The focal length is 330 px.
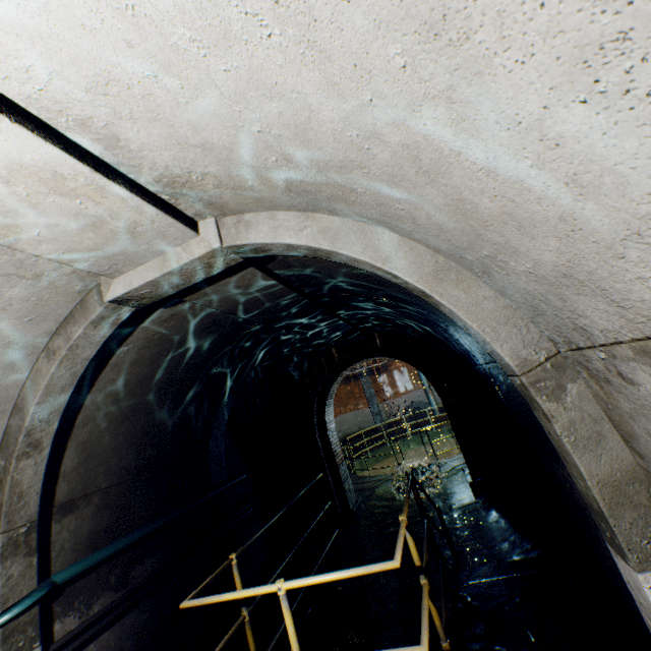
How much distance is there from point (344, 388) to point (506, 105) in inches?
896

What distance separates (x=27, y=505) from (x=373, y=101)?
3.87 metres

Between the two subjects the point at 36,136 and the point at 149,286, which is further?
the point at 149,286

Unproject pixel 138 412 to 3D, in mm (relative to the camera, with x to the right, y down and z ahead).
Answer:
(-2277, 1061, 3971)

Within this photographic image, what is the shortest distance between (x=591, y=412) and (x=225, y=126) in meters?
2.13

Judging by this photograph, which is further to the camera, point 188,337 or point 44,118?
point 188,337

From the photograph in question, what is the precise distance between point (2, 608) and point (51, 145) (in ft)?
11.1

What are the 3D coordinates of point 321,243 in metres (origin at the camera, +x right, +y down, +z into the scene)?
(-0.02, -0.52, 2.08)

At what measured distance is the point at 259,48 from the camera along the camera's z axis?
3.19 feet

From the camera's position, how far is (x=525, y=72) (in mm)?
631

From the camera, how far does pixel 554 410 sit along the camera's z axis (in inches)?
62.6

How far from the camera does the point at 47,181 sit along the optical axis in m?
1.56

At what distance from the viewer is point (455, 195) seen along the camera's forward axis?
1.20 m

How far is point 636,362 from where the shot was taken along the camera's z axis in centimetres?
109

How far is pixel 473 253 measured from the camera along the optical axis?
153 cm

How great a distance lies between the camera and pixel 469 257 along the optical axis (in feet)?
5.28

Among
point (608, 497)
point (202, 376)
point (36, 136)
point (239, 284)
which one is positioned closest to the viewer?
point (36, 136)

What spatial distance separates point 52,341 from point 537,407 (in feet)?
11.5

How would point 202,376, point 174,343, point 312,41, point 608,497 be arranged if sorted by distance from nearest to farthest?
point 312,41 < point 608,497 < point 174,343 < point 202,376

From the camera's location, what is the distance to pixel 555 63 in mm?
580

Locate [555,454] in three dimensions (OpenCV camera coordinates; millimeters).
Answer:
(1919, 1072, 2711)

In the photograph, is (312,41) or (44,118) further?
(44,118)

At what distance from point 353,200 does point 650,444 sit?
167 cm
